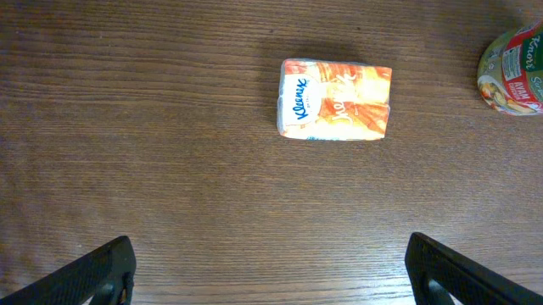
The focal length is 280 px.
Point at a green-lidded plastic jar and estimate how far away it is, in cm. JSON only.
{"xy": [510, 73], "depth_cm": 18.5}
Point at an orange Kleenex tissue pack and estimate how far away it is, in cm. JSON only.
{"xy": [333, 104], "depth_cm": 18.8}
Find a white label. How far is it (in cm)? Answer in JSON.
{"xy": [512, 54], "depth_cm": 18.5}
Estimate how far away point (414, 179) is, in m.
0.223
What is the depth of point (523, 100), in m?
0.183
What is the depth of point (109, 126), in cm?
20.5
